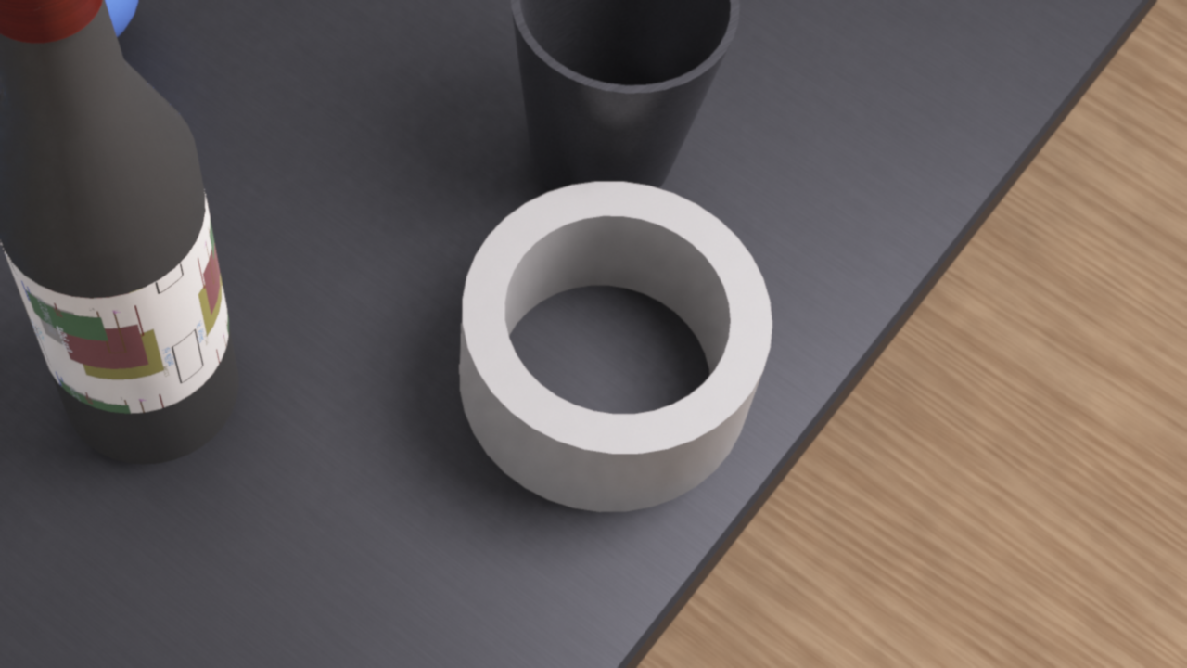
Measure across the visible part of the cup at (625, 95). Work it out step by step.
True span ≈ 6.4 cm
Edges: (523, 95), (706, 95)
Apparent span = 706 - 523 = 183 px
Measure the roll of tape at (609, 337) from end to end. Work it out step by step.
True span ≈ 11.3 cm
Edges: (556, 501), (659, 189)
Apparent span = √((659 - 556)² + (501 - 189)²) = 329 px
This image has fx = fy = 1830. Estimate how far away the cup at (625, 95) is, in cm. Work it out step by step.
Depth = focal length · true span / apparent span = 1830 · 6.4 / 183 = 64.0 cm
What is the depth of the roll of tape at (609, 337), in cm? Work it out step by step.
Depth = focal length · true span / apparent span = 1830 · 11.3 / 329 = 62.9 cm
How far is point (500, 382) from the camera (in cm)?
59.7
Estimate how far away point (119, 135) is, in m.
0.48
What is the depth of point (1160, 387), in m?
1.49
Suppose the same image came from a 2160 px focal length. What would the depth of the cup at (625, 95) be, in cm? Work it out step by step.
Depth = focal length · true span / apparent span = 2160 · 6.4 / 183 = 75.5 cm
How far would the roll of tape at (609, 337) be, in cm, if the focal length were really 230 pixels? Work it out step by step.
Depth = focal length · true span / apparent span = 230 · 11.3 / 329 = 7.9 cm
